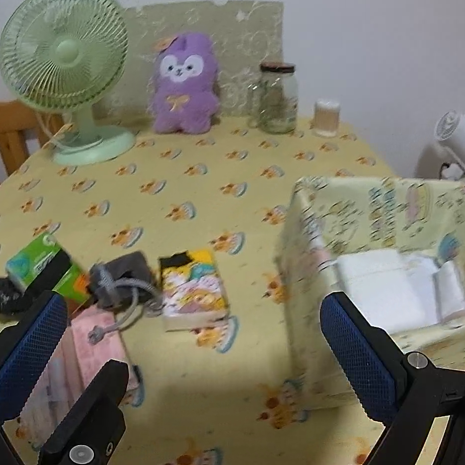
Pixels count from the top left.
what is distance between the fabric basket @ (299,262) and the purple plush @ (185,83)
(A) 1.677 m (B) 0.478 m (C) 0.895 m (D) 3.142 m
(B)
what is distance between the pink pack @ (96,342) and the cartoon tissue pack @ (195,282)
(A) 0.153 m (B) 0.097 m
(B)
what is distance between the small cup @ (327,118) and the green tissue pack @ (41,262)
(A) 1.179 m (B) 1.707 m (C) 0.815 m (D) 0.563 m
(D)
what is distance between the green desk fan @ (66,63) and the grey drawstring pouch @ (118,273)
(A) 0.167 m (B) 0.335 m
(B)
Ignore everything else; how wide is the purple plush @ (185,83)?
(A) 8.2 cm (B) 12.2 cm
(B)
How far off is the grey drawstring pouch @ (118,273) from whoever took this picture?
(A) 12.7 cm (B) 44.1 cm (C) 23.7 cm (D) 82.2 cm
(C)
